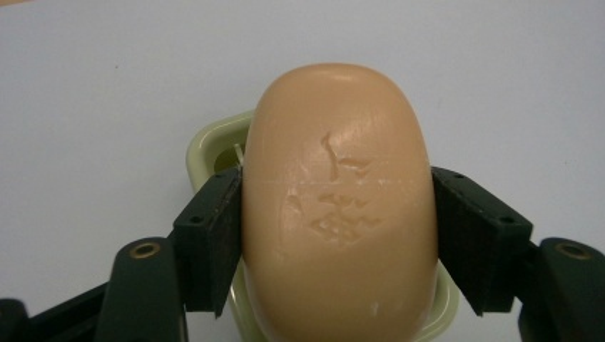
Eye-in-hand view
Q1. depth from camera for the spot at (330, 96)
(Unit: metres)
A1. Maybe 0.09 metres.

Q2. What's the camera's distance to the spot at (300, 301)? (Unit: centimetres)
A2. I'd estimate 7 centimetres.

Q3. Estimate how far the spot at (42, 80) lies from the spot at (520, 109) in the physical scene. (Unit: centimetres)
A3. Best guess: 31 centimetres.

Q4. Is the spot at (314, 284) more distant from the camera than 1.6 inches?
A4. Yes.

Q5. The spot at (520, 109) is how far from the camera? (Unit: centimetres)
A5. Roughly 20 centimetres from the viewpoint.

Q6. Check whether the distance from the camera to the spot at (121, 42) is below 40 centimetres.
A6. Yes.

